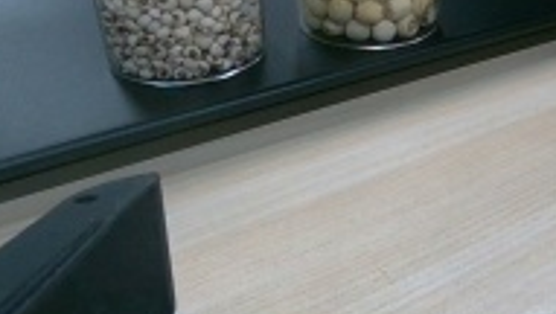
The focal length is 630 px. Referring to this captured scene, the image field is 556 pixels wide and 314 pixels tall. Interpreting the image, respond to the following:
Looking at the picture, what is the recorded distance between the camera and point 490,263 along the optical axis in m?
0.177

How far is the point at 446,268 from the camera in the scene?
0.580 ft

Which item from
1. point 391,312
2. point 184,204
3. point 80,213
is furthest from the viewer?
point 184,204

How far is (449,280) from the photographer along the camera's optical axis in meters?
0.173

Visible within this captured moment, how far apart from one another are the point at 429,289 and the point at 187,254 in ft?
0.234

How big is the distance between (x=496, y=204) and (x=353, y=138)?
0.062m

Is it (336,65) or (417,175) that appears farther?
(336,65)

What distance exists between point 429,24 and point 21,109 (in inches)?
6.67

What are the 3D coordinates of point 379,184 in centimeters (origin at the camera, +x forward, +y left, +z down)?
(21.3, -3.5, 0.9)

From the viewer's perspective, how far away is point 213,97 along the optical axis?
25.1 centimetres

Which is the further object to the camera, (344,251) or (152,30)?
(152,30)

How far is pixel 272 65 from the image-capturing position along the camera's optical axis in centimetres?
26.8

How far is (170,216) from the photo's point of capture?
210mm

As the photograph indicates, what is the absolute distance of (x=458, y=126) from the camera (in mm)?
238

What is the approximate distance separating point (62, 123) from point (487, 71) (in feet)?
0.567

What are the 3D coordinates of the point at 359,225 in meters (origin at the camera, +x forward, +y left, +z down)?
(0.197, -0.026, 0.021)

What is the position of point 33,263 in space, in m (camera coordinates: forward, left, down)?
(0.074, 0.025, 0.011)

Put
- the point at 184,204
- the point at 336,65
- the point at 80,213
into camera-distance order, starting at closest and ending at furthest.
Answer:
the point at 80,213, the point at 184,204, the point at 336,65

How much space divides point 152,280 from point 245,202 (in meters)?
0.119

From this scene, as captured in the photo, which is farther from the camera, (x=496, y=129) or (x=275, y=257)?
(x=496, y=129)

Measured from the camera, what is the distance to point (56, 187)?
229 millimetres

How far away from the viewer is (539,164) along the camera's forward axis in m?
0.213

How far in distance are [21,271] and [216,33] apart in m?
0.186
